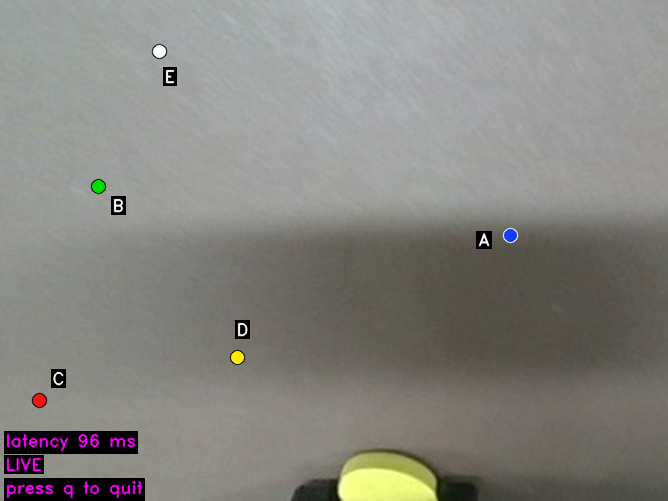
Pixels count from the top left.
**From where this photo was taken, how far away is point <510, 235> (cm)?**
Close to 15.0cm.

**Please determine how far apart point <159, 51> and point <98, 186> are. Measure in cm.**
Around 2.9cm, point to point.

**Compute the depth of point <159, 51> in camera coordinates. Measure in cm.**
Point <159, 51> sits about 15.4cm away.

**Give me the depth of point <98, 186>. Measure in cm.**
The camera is 15.9cm from point <98, 186>.

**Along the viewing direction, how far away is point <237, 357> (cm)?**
16.0cm.

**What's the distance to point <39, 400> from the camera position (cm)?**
Close to 16.7cm.

